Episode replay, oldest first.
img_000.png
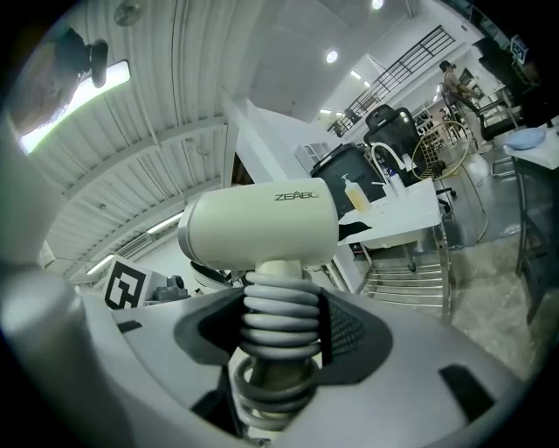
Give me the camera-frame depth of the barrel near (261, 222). Roughly 0.10 metres.
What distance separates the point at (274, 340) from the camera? Its depth is about 0.07 metres.
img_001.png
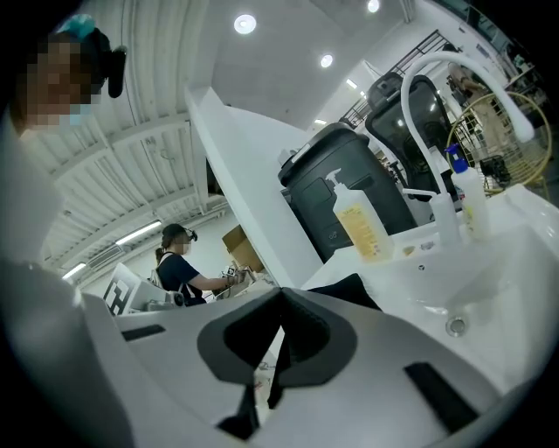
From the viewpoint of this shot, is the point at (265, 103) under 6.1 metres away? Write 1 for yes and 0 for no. 1
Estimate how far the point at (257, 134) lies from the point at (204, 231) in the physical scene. Straight line: 2.68 metres.
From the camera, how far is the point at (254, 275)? About 0.90 metres from the camera.
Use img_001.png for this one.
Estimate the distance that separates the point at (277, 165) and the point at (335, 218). Looks like 1.67 metres.
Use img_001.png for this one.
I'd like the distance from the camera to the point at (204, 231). 3.22 metres.
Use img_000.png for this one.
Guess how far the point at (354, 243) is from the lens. 1.27 metres.
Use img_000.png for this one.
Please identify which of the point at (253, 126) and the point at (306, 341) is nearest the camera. the point at (306, 341)
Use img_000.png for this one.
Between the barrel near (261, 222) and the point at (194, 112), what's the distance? They're about 2.24 metres apart.
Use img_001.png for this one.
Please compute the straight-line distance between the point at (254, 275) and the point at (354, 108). My estimate is 6.25 metres.
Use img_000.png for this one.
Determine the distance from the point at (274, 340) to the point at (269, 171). About 1.43 metres apart.
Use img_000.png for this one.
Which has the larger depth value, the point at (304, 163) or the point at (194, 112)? The farther one is the point at (304, 163).
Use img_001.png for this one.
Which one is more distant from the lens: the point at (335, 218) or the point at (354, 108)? The point at (354, 108) is further.
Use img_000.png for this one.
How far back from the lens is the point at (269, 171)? It's about 1.35 metres away.
